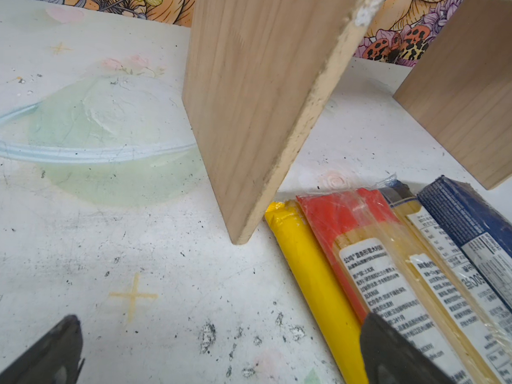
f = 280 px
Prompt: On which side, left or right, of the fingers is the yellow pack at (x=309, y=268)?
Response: Right.

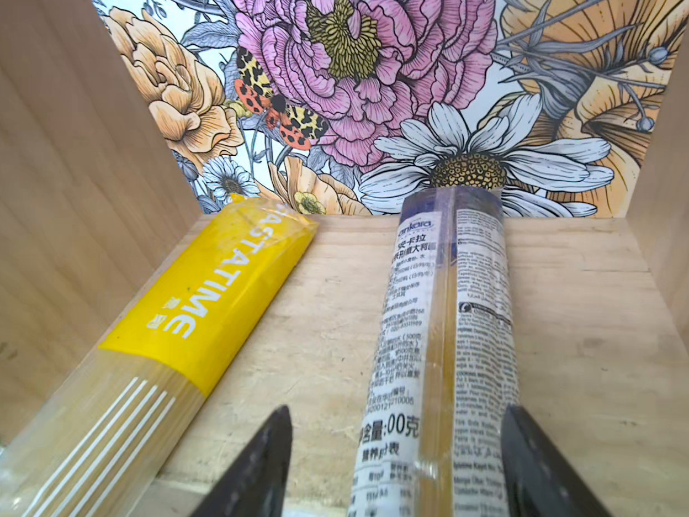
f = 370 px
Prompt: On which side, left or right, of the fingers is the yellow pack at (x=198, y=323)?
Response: Left.

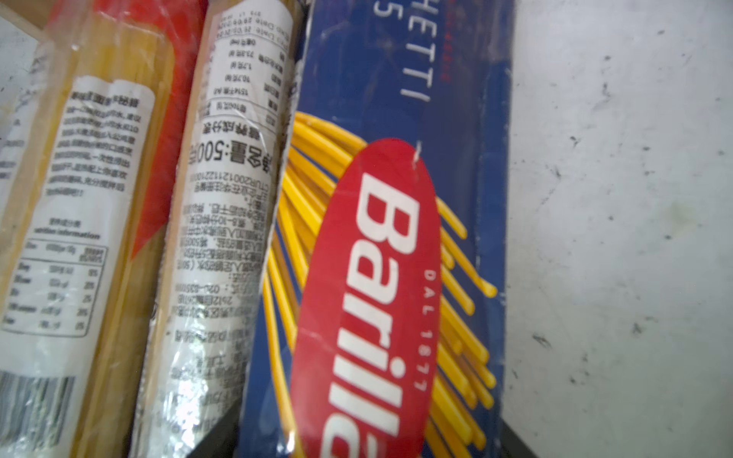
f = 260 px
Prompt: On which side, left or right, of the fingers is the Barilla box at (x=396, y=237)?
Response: Right.

